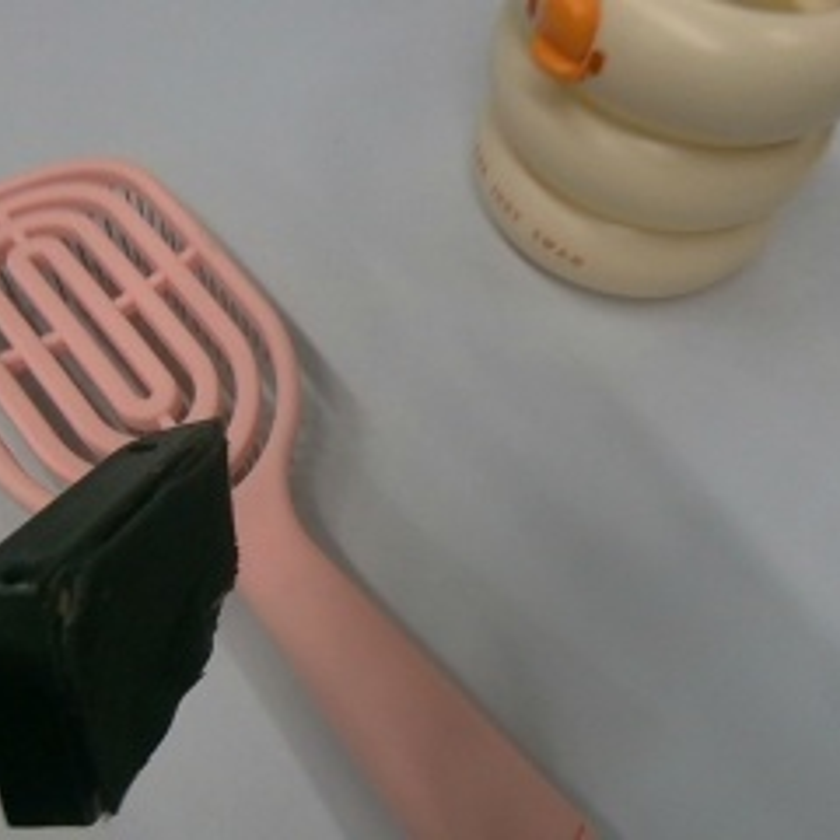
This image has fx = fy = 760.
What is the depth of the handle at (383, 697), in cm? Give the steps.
Physical size ≈ 2.4 cm
Endpoints: (342, 737), (428, 655)
Size in pixels = sqrt((428 - 342)^2 + (737 - 655)^2) = 119 px
Distance from the camera = focal length * physical size / size in pixels = 760 * 2.4 / 119 = 15.3 cm
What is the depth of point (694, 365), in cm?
24.1
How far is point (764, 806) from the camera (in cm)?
18.6
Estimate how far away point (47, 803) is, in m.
0.065
